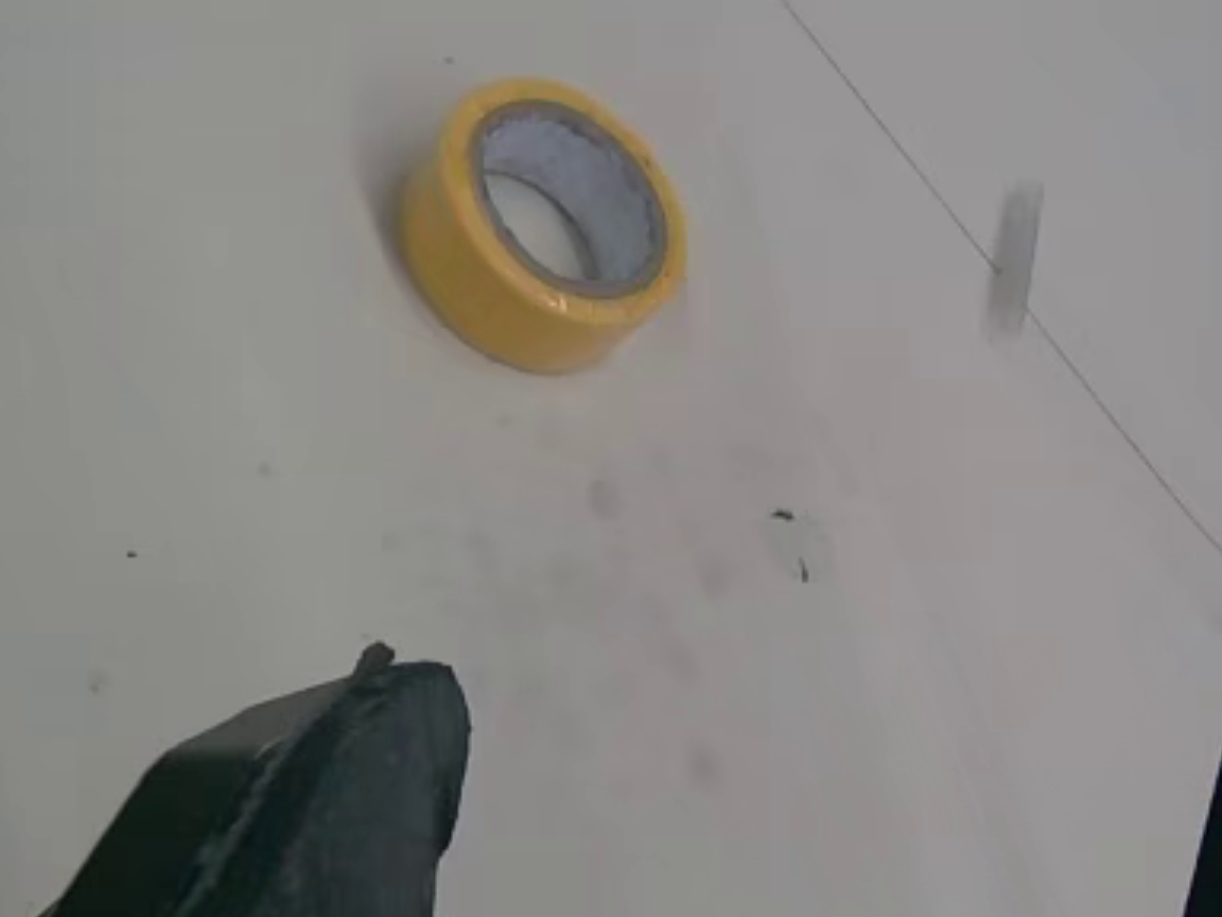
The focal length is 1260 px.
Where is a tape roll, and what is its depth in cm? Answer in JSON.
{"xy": [539, 135], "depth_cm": 21.4}
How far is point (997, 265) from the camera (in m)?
0.329
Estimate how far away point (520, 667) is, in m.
0.192
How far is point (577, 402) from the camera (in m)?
0.217
